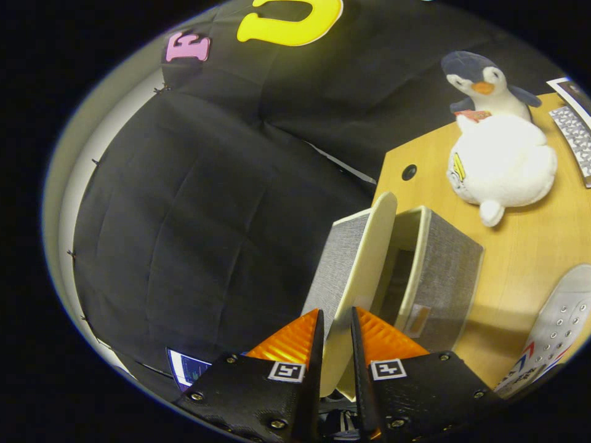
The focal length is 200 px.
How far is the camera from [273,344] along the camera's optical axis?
0.294ft

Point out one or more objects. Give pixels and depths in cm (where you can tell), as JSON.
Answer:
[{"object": "plush penguin", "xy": [500, 147]}, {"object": "grey storage box", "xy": [441, 271], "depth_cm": 16.4}, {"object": "white sneaker", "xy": [559, 329]}, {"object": "keyboard", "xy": [581, 145]}, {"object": "desk", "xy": [529, 246]}, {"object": "lid", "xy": [362, 271]}]

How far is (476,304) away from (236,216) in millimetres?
971

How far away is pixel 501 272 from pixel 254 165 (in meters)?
1.028

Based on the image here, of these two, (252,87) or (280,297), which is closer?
(252,87)

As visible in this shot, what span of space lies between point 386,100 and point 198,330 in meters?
1.345

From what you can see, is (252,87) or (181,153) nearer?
(252,87)

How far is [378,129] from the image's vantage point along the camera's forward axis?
2.009 ft

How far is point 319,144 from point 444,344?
979 mm

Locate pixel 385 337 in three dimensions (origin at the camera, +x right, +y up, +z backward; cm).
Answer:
(4.6, -7.4, -8.6)

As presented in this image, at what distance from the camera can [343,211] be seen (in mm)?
979

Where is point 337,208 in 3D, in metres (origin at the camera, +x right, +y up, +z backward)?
(0.203, 0.072, -0.979)

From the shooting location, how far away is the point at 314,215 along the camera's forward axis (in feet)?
3.214

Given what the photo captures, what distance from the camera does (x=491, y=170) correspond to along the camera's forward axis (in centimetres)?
15.9

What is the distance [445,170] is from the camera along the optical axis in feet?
1.194

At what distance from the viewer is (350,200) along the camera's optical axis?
0.977m

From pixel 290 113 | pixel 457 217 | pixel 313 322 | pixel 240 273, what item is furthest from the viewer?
pixel 240 273

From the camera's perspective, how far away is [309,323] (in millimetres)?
114
